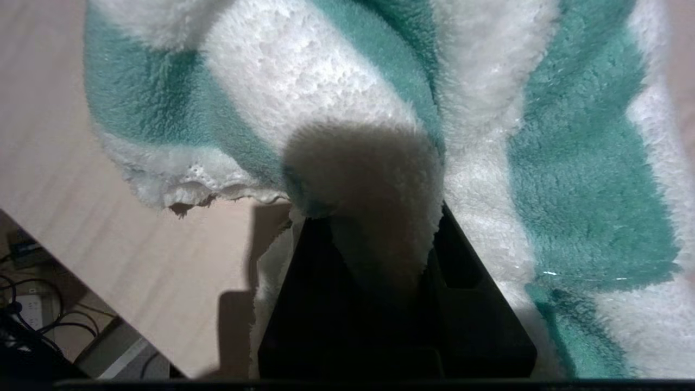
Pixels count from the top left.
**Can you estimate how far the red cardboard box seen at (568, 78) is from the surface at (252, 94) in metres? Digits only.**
not in this picture

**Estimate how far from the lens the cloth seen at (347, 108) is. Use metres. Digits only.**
0.081

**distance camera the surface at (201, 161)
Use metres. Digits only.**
0.100

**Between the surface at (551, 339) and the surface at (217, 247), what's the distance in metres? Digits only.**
0.121

